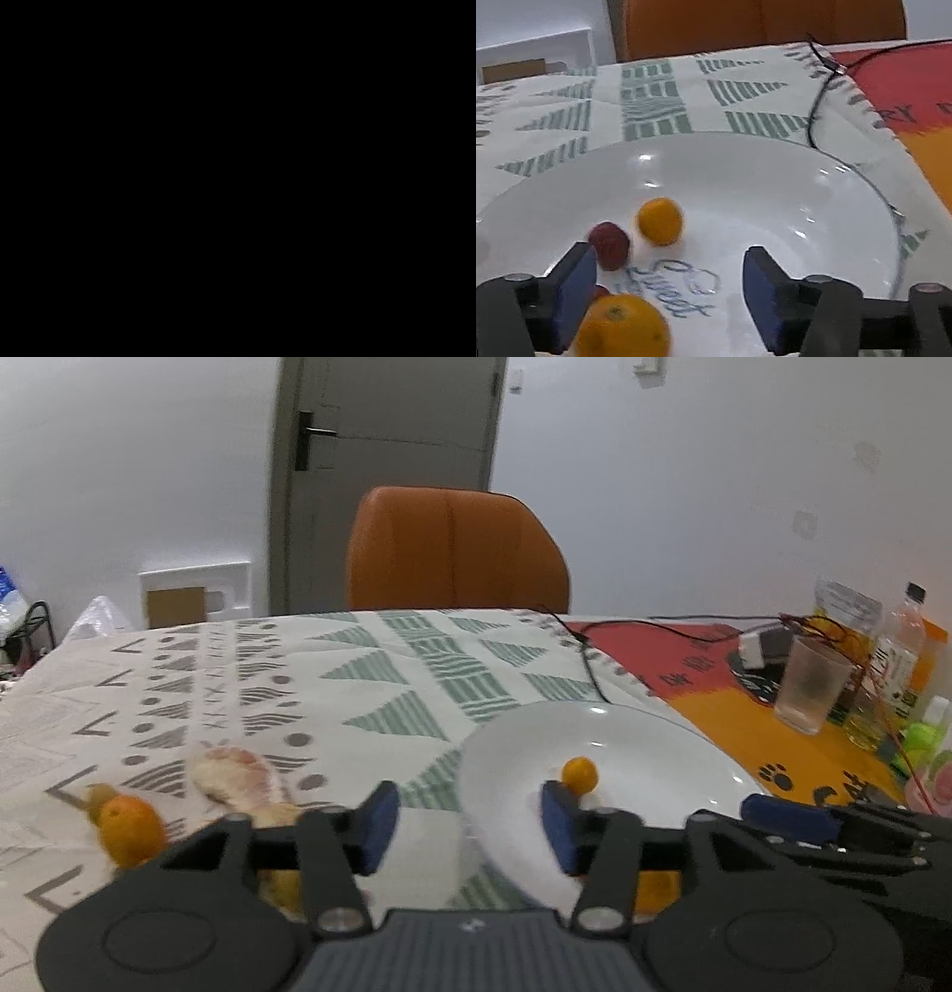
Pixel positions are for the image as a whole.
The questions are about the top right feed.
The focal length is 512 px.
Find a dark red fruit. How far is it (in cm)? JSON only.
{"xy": [611, 245], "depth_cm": 24.5}
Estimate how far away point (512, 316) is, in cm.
7.8
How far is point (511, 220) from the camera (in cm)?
26.0
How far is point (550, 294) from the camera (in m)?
0.10
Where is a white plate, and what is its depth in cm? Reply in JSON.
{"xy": [825, 201], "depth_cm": 24.4}
